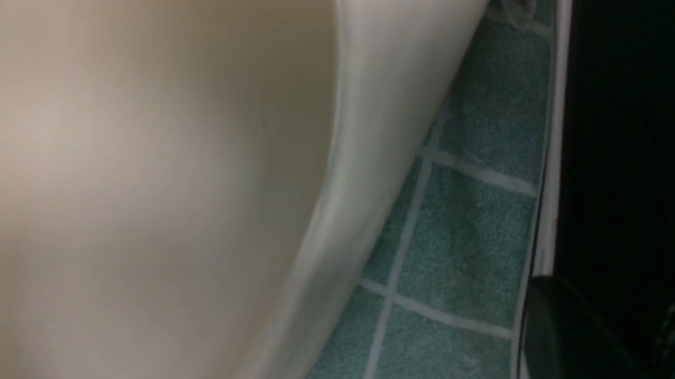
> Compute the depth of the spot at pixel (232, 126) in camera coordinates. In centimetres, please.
~14.5 centimetres
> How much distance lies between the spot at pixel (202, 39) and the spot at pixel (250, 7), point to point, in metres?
~0.019 metres
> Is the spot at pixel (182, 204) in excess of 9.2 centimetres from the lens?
yes
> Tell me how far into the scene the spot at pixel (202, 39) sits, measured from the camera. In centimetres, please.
~15.3 centimetres
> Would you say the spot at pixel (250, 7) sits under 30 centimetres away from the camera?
yes
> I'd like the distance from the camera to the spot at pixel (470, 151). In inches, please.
~6.3 inches
